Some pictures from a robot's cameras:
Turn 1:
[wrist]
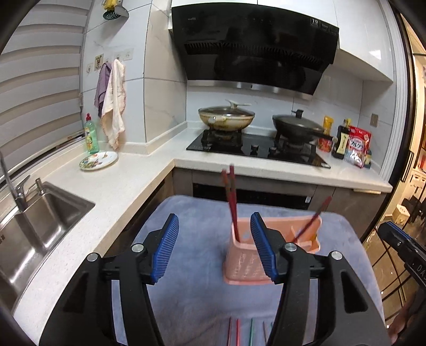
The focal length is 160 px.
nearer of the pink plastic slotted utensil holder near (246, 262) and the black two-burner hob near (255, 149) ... pink plastic slotted utensil holder
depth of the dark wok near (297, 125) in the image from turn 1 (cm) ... 72.3
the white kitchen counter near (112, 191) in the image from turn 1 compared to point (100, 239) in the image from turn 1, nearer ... point (100, 239) in the image from turn 1
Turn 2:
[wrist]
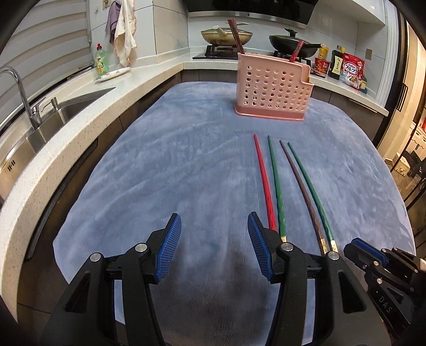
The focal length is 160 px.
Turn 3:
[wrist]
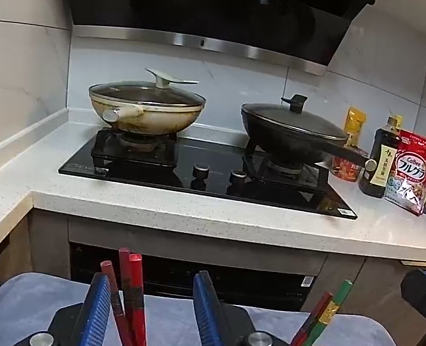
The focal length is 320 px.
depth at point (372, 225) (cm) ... 77.6
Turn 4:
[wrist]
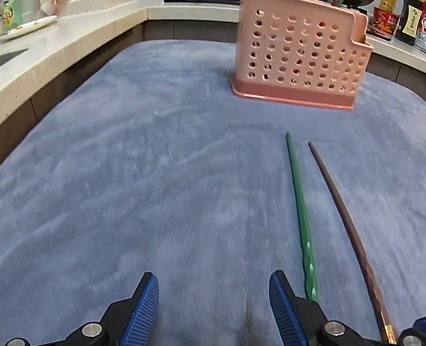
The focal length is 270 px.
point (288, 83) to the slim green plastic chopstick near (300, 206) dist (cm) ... 19.4
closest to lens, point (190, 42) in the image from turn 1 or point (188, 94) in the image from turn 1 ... point (190, 42) in the image from turn 1
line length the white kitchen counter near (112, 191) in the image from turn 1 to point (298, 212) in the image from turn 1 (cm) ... 63.1
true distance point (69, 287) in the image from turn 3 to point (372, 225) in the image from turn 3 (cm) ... 74.0
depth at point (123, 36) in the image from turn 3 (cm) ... 98.9
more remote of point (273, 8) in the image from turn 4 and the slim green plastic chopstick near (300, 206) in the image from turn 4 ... point (273, 8) in the image from turn 4
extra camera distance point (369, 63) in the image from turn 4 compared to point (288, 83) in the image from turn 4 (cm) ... 37.0
